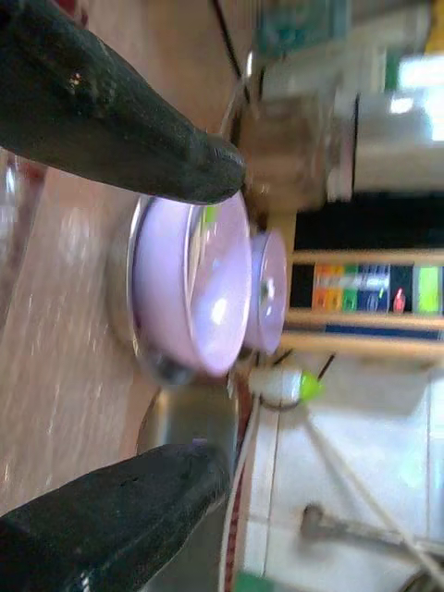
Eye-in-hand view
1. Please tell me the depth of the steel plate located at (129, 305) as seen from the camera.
0.235 m
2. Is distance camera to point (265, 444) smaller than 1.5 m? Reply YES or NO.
YES
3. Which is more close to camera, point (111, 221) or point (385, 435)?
point (111, 221)
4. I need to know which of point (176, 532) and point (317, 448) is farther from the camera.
point (317, 448)
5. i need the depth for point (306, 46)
0.549 m
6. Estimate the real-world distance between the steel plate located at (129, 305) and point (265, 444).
0.496 m
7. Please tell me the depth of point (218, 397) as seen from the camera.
0.569 m
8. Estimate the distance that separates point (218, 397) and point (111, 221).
0.382 m
